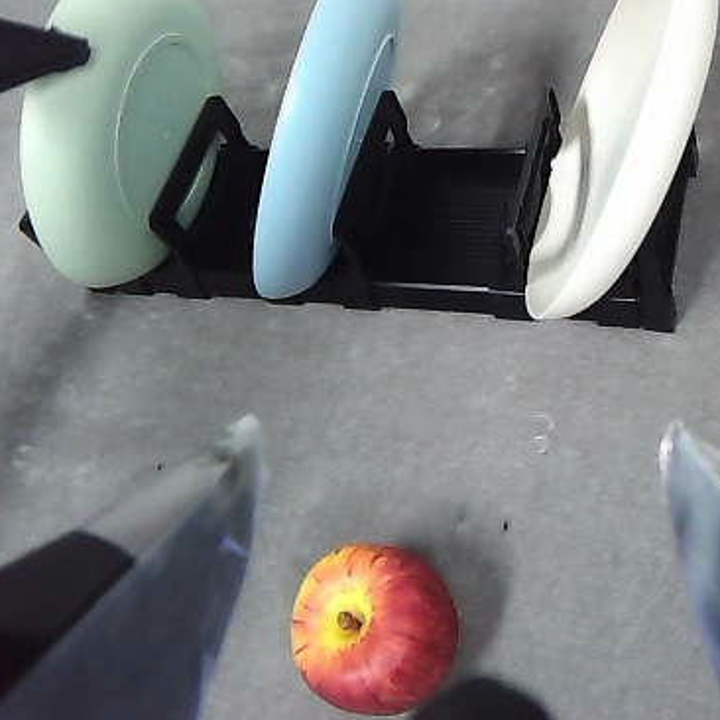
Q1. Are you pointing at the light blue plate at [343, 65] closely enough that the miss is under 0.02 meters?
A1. nope

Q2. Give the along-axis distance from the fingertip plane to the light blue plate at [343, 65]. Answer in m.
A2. ~0.296 meters

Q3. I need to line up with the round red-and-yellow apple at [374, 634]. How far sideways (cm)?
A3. left by 3.7 centimeters

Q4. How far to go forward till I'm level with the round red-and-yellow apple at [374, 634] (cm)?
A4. ~17.6 centimeters

